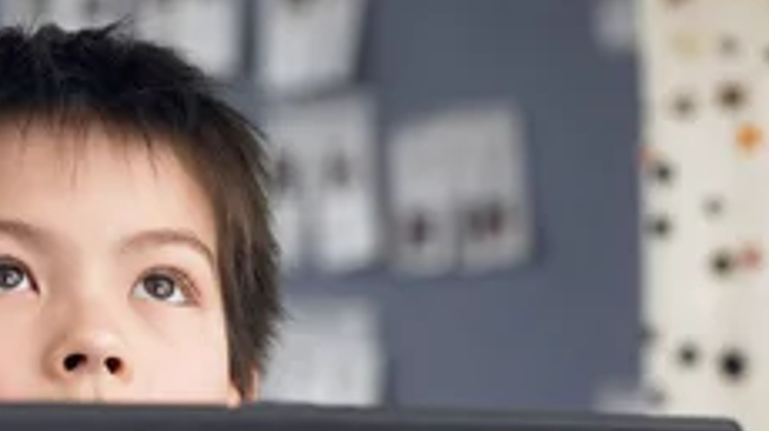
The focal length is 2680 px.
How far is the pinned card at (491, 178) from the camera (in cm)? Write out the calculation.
Edge pixels: (485, 104), (498, 270)
Real span ≈ 25.6 cm
Span in the image = √((498 − 485)² + (270 − 104)²) = 167 px
Distance = focal length × real span ÷ span in the image = 2680 × 25.6 ÷ 167 = 410.8 cm
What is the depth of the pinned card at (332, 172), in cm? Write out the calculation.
Edge pixels: (317, 98), (337, 273)
Real span ≈ 27.5 cm
Span in the image = √((337 − 317)² + (273 − 98)²) = 176 px
Distance = focal length × real span ÷ span in the image = 2680 × 27.5 ÷ 176 = 418.8 cm
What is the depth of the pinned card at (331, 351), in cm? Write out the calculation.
Edge pixels: (267, 364), (385, 363)
Real span ≈ 18.4 cm
Span in the image = √((385 − 267)² + (364 − 363)²) = 118 px
Distance = focal length × real span ÷ span in the image = 2680 × 18.4 ÷ 118 = 417.9 cm
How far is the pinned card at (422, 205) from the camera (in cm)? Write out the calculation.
Edge pixels: (418, 118), (425, 275)
Real span ≈ 24.5 cm
Span in the image = √((425 − 418)² + (275 − 118)²) = 157 px
Distance = focal length × real span ÷ span in the image = 2680 × 24.5 ÷ 157 = 418.2 cm
